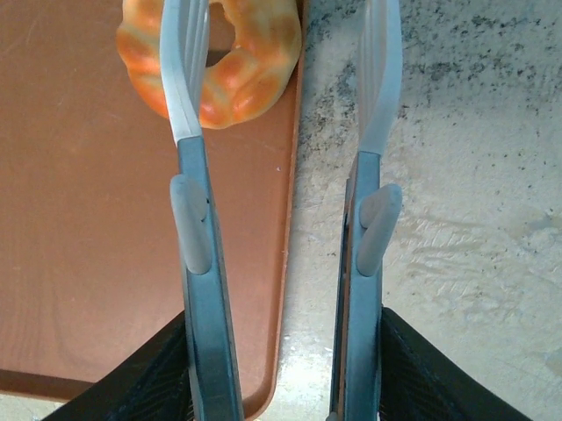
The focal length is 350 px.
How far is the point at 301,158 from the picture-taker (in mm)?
216

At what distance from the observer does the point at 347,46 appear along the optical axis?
0.21m

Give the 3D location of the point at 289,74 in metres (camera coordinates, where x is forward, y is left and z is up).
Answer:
(0.195, -0.005, 0.076)

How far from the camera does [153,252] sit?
22.7 cm

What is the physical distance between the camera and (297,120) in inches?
7.96

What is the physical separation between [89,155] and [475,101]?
24.5 cm

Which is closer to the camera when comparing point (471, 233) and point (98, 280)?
point (471, 233)

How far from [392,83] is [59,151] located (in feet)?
0.72

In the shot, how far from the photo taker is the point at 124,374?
0.06m

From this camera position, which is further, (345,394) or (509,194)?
(509,194)

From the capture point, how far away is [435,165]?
0.21 metres

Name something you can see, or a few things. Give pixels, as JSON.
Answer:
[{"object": "orange ring doughnut", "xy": [255, 70]}]

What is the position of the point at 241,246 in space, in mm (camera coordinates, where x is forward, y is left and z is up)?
(221, 25, -25)

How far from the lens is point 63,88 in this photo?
0.22 meters

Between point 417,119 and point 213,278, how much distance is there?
173mm

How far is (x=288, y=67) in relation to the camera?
0.625ft

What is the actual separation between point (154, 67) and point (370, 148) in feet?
0.48

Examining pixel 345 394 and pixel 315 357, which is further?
pixel 315 357
